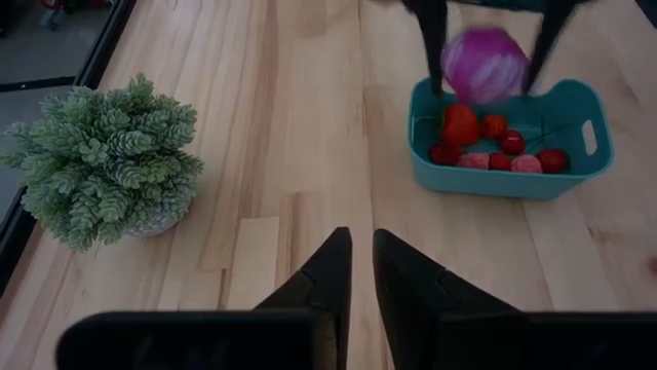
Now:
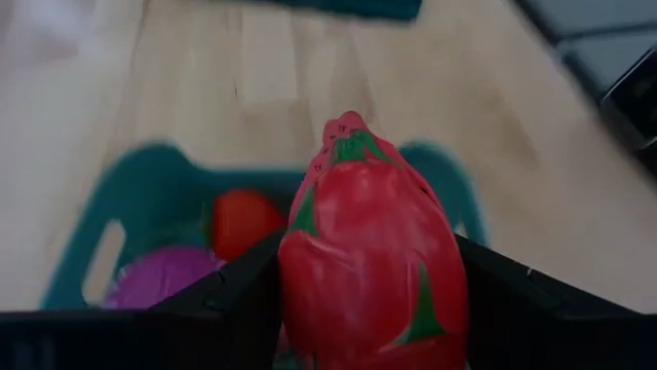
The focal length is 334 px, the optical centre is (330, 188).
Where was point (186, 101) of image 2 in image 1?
[400, 58]
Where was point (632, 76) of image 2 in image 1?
out of view
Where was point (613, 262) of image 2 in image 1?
out of view
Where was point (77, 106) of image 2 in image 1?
[334, 61]
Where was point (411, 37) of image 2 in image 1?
hidden
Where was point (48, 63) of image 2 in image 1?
[307, 35]
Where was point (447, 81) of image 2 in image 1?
[578, 47]
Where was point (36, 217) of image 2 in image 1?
[334, 119]
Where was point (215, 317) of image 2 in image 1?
on the gripper
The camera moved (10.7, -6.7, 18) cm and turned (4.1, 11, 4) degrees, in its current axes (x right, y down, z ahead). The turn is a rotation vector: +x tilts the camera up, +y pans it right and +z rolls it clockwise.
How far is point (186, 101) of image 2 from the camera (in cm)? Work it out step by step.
Match in image 1: (400, 58)
Lens distortion: small
With the camera's turn undone = (400, 58) rotated by (-4.1, -11, -4) degrees = (326, 85)
Parallax in x = 326 − 186 = 140 px
Pixels from centre = 326 − 330 = -4 px
Depth = (focal length × move right − pixels from centre × move ahead) ÷ parallax = (334 × 10.7 − (-4) × 18) ÷ 140 = (3573.8 − (-72)) ÷ 140 = 3645.8 ÷ 140 = 26.0 cm
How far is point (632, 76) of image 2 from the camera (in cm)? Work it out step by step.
Match in image 1: out of view, so can't triangulate
Estimated depth ≈ 19.5 cm
